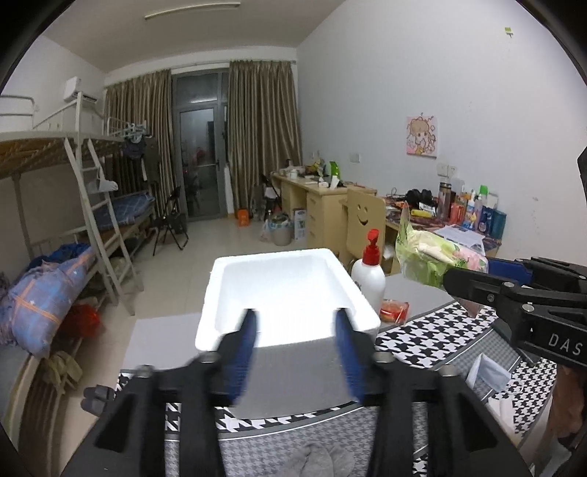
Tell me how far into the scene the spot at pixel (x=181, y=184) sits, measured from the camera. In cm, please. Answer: About 330.3 centimetres
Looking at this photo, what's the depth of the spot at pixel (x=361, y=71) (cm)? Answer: About 162.4 centimetres
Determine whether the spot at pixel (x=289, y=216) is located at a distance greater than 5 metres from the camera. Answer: No
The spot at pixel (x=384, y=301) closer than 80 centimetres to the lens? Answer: Yes
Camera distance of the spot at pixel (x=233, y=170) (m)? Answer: About 3.335 metres
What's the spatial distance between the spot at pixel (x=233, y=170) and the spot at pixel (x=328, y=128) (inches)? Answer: About 64.8 inches
